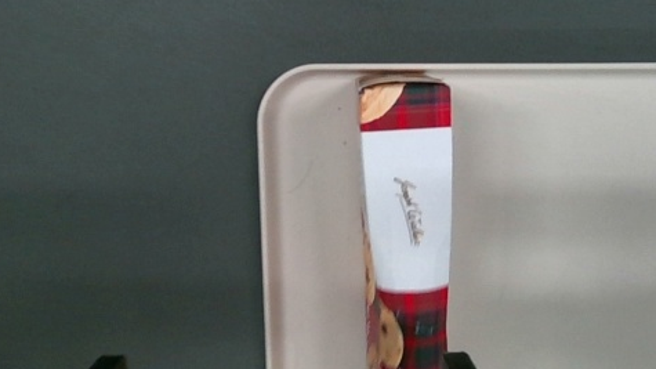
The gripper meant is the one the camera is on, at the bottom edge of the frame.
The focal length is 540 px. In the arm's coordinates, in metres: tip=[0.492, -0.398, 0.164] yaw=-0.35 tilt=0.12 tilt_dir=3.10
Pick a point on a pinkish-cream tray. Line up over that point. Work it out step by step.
Pinkish-cream tray: at (593, 246)
Going straight down, the gripper lands at: (328, 219)
Offset right in the image ≈ 0.151 m
Offset up in the image ≈ -0.014 m
Image right, in the arm's axes = (cos(yaw), sin(yaw)) = (cos(-0.35), sin(-0.35)) = (0.939, -0.343)
Image up, in the arm's axes = (-sin(yaw), cos(yaw)) = (0.343, 0.939)
Move = offset right * image right + offset up * image up = 0.151 * (0.939, -0.343) + (-0.014) * (0.343, 0.939) = (0.137, -0.065) m
New position = tip + move = (0.492, -0.398) + (0.137, -0.065) = (0.629, -0.463) m
Distance to move = sqrt(0.137^2 + (-0.065)^2) = 0.152 m
Lined up before moving (within 0.02 m)? 0.152 >= 0.02, so no
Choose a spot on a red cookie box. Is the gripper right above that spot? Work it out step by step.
Red cookie box: at (406, 259)
Going straight down, the gripper lands at: (328, 219)
Offset right in the image ≈ 0.041 m
Offset up in the image ≈ 0.008 m, ignoring height (the point only appears below the landing spot because of the viewpoint)
Image right, in the arm's axes = (cos(yaw), sin(yaw)) = (cos(-0.35), sin(-0.35)) = (0.939, -0.343)
Image up, in the arm's axes = (-sin(yaw), cos(yaw)) = (0.343, 0.939)
Move = offset right * image right + offset up * image up = 0.041 * (0.939, -0.343) + 0.008 * (0.343, 0.939) = (0.041, -0.007) m
New position = tip + move = (0.492, -0.398) + (0.041, -0.007) = (0.533, -0.405) m
Distance to move = sqrt(0.041^2 + (-0.007)^2) = 0.042 m
Lined up (within 0.02 m)? 0.042 >= 0.02, so no
